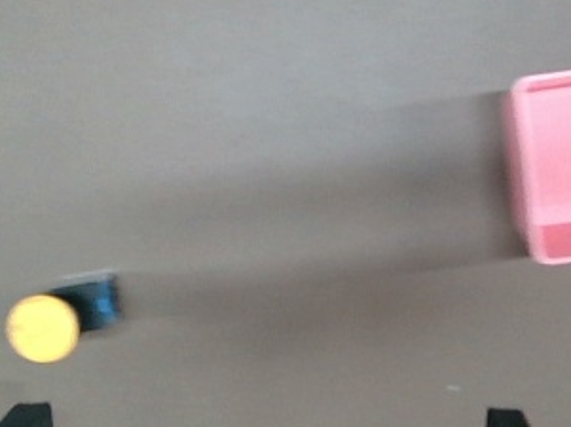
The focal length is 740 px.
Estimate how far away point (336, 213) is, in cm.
49.1
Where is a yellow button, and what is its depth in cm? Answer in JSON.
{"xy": [44, 327], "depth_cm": 41.7}
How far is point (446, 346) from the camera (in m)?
0.498
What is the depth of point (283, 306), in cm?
49.6
